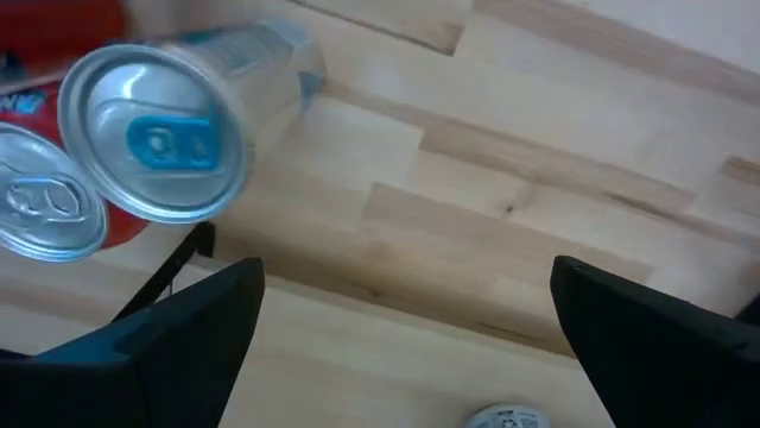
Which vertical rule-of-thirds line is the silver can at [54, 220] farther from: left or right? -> right
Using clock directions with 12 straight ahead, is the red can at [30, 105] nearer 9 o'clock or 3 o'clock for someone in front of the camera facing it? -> 3 o'clock
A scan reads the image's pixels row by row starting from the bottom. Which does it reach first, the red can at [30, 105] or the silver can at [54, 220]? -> the silver can
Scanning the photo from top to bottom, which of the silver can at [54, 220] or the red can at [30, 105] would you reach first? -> the red can
